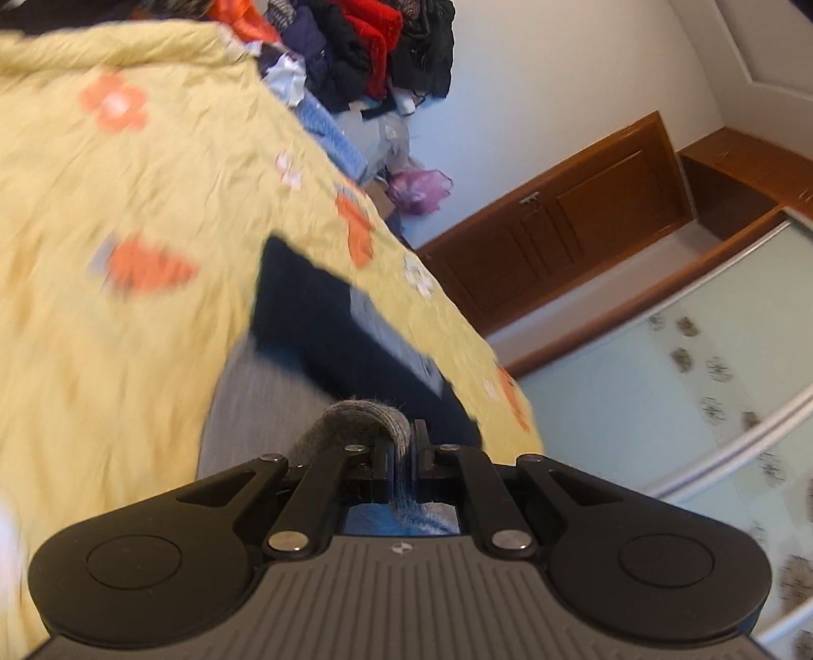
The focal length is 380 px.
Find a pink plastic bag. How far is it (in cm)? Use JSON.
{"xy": [418, 190], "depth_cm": 198.2}
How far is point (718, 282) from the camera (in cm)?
120.7
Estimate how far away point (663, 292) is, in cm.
137.3
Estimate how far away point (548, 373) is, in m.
1.614
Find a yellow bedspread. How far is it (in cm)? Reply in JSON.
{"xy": [126, 192], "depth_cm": 24.2}
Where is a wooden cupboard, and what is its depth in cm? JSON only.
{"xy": [568, 212], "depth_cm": 230.0}
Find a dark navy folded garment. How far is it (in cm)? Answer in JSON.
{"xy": [305, 315], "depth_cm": 35.8}
